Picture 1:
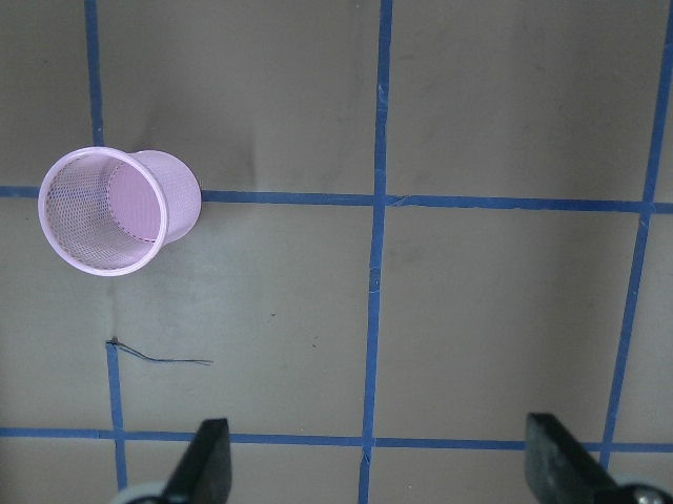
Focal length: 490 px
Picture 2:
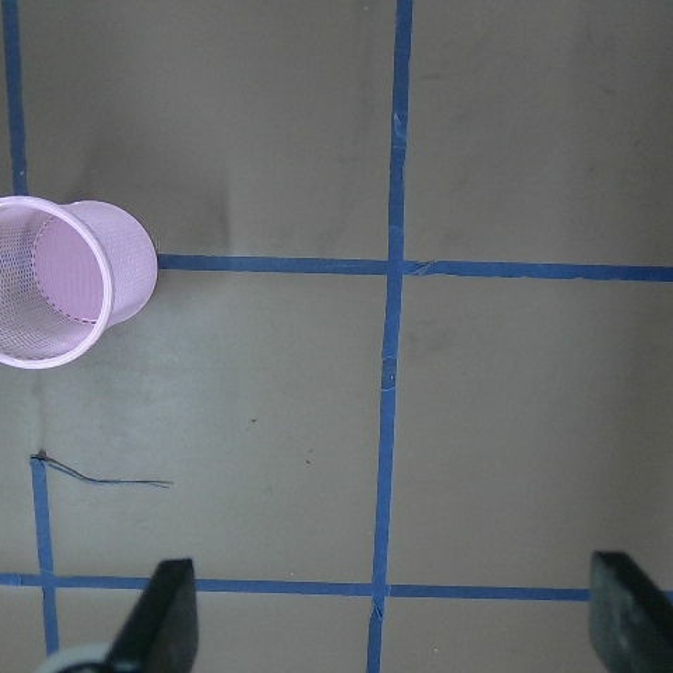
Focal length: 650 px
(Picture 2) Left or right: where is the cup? left
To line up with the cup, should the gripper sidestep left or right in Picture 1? left
